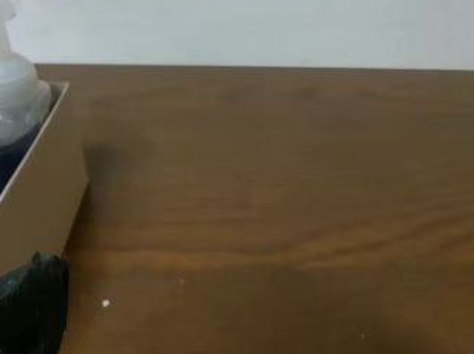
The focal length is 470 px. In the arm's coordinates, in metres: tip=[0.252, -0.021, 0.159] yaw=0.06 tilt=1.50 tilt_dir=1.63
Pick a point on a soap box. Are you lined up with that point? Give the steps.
Soap box: pixel (23, 229)
Spot straight below the gripper: below the image
Offset right in the image ~ -0.149 m
Offset up in the image ~ 0.129 m
Image right, in the arm's axes = (cos(yaw), sin(yaw)) = (cos(0.06), sin(0.06)) = (0.998, 0.060)
Image up, in the arm's axes = (-sin(yaw), cos(yaw)) = (-0.060, 0.998)
Move = offset right * image right + offset up * image up = -0.149 * (0.998, 0.060) + 0.129 * (-0.060, 0.998) = (-0.156, 0.120) m
Target = tip + move = (0.252, -0.021) + (-0.156, 0.120) = (0.096, 0.099) m
Distance to move = sqrt((-0.156)**2 + 0.120**2) = 0.197 m
Lined up (within 0.02 m)? 0.197 >= 0.02, so no
